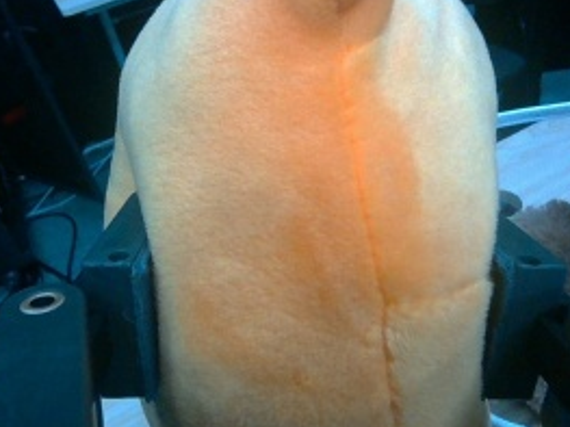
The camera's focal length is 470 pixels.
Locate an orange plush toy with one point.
(308, 211)

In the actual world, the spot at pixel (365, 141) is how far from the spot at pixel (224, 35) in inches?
1

